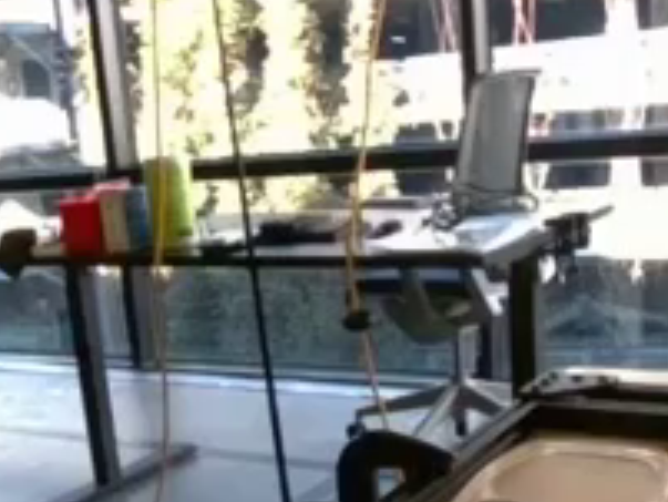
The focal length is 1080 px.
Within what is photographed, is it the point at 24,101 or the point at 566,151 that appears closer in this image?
the point at 566,151

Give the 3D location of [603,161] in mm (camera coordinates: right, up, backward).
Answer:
(766, 249, -3163)

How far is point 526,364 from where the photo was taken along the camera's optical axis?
2.58 m

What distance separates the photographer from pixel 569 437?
77.3 centimetres

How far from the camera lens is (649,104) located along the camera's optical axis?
10.145ft

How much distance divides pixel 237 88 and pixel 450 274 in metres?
1.38

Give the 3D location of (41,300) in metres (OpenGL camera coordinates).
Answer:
(-1.172, -0.202, -4.249)

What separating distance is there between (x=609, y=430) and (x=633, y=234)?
2.46m

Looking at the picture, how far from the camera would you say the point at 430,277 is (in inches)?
102.62

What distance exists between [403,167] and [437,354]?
59.3 centimetres

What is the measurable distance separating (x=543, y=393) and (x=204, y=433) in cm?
271.0

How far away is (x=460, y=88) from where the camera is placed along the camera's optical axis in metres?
3.33

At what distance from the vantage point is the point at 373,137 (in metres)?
3.47

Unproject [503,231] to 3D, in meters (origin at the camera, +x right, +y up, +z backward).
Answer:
(0.366, 0.038, -2.387)

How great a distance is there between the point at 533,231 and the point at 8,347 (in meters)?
2.71

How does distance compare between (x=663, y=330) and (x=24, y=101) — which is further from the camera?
(x=24, y=101)

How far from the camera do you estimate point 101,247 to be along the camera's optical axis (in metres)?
2.41

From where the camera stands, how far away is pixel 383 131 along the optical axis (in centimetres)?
345.6

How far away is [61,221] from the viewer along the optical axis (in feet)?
8.27

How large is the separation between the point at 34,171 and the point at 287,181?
1125 mm
